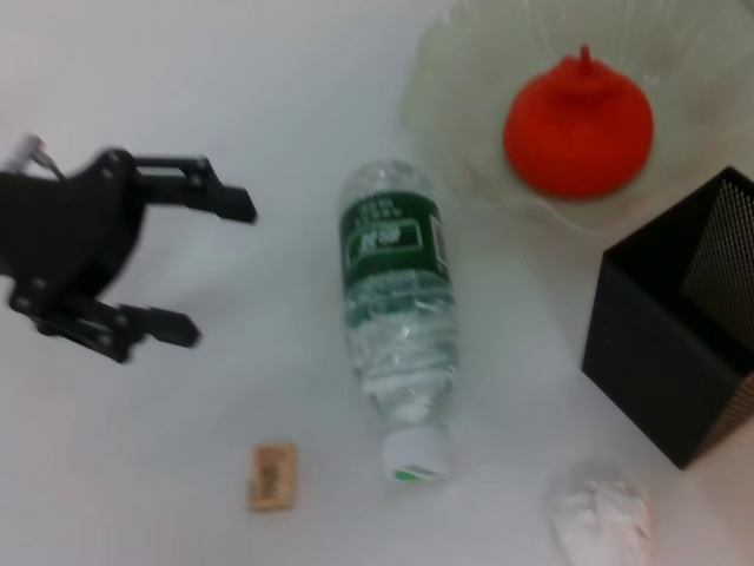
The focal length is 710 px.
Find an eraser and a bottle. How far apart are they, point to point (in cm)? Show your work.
Eraser: at (271, 474), depth ~ 37.0 cm
Bottle: at (396, 307), depth ~ 35.5 cm
Offset in the image plane ~ 10.8 cm
Depth offset = 37.0 - 35.5 = 1.5 cm
Straight-line distance = sqrt(offset in the image plane**2 + depth offset**2) = sqrt(10.8**2 + 1.5**2) = 10.9 cm
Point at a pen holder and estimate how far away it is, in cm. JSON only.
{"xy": [672, 341], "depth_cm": 28.1}
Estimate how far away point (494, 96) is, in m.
0.485
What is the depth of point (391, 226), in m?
0.379
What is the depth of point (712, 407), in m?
0.286
